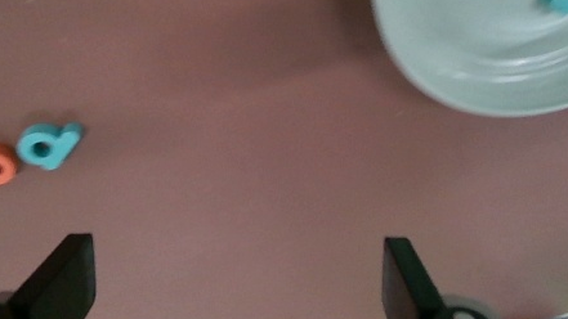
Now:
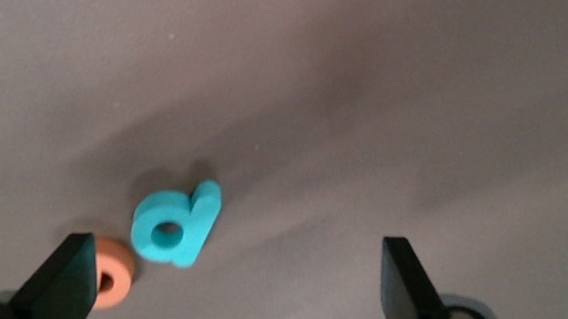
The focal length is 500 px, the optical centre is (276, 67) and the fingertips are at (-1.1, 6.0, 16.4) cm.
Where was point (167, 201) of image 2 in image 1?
[45, 130]
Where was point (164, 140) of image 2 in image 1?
[49, 95]
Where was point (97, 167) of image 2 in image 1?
[3, 101]
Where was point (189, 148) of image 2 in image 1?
[65, 102]
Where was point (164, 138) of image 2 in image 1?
[49, 93]
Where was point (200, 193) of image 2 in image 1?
[67, 129]
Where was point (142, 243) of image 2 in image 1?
[23, 152]
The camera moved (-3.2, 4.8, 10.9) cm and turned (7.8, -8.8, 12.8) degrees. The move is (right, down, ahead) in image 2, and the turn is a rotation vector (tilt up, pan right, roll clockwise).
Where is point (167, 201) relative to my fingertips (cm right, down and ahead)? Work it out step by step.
In image 1: (45, 130)
Lens distortion: small
With the camera's turn undone = (45, 130) rotated by (-7.8, 8.8, -12.8) degrees = (153, 236)
Shift in y = 236 - 201 = 35 px
Pixels from centre = 236 - 67 = 169 px
Depth = (focal length * move down - pixels from centre * move ahead) / shift = (500 * 4.8 - 169 * 10.9) / 35 = (2400 - 1842.1) / 35 = 557.9 / 35 = 15.9 cm
Right of the camera = (x - centre x) * depth / focal length = (167 - 276) * 15.9 / 500 = -3.5 cm
Down from the camera = (y - centre y) * depth / focal length = (201 - 67) * 15.9 / 500 = 4.3 cm
Offset = (right, down, depth) - fingertips = (-3.5, 4.3, 15.9) - (-1.1, 6.0, 16.4) = (-2.4, -1.7, -0.5) cm
Is that point where the fingertips would close? maybe
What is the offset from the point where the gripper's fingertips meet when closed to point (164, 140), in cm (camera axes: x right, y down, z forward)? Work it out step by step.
In image 1: (49, 95)
Lens distortion: small
With the camera's turn undone = (49, 95) rotated by (-7.8, 8.8, -12.8) degrees = (150, 201)
Shift in y = 201 - 140 = 61 px
Pixels from centre = 201 - 67 = 134 px
Depth = (focal length * move down - pixels from centre * move ahead) / shift = (500 * 4.8 - 134 * 10.9) / 61 = (2400 - 1460.6) / 61 = 939.4 / 61 = 15.4 cm
Right of the camera = (x - centre x) * depth / focal length = (164 - 276) * 15.4 / 500 = -3.4 cm
Down from the camera = (y - centre y) * depth / focal length = (140 - 67) * 15.4 / 500 = 2.2 cm
Offset = (right, down, depth) - fingertips = (-3.4, 2.2, 15.4) - (-1.1, 6.0, 16.4) = (-2.3, -3.8, -1.0) cm
Is that point where the fingertips would close? no
